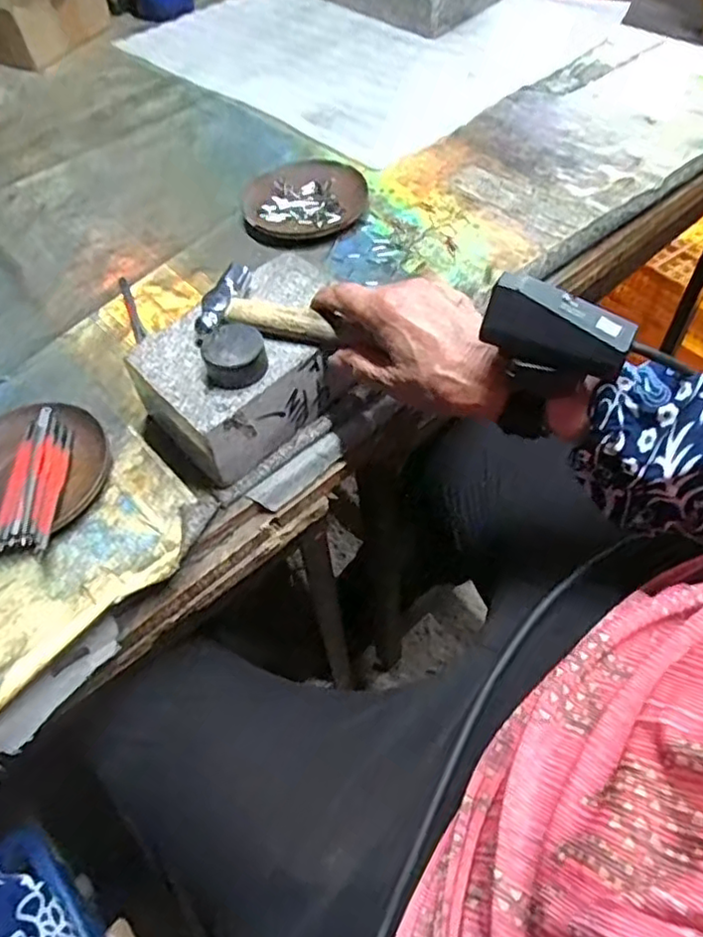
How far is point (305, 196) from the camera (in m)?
0.59
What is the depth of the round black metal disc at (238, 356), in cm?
40.0
